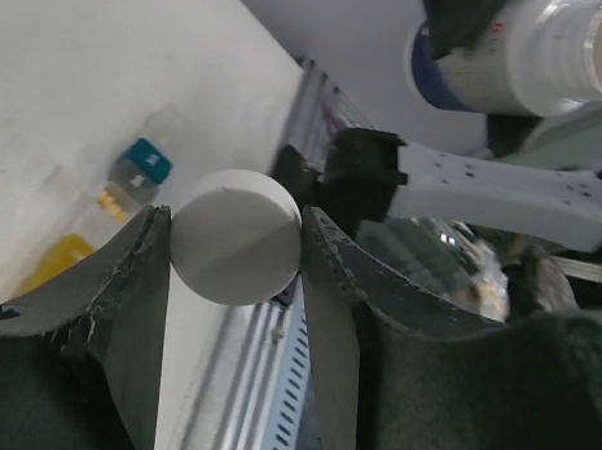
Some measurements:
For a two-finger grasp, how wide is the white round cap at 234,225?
1.1 in
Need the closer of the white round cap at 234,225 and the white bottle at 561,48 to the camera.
the white round cap
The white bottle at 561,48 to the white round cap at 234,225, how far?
5.0 in
